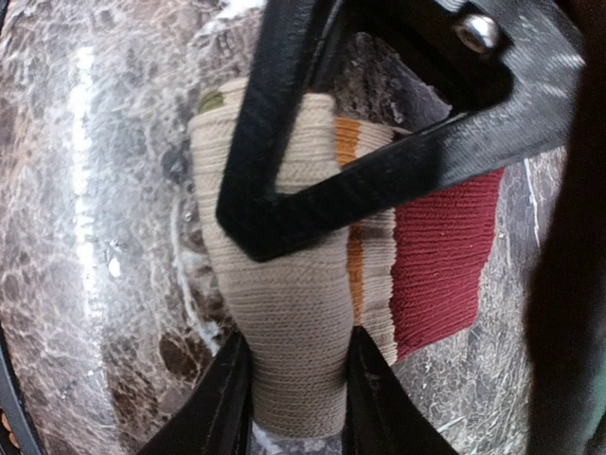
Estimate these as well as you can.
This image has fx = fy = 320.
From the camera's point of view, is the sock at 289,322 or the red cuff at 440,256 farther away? the red cuff
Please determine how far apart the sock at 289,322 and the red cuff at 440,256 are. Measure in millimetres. ~59 mm
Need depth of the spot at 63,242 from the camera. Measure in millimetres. ~74 mm
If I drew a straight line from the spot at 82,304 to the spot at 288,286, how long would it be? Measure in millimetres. ~59 mm
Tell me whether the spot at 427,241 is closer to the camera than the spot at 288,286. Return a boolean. false
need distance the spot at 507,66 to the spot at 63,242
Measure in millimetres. ~105 mm
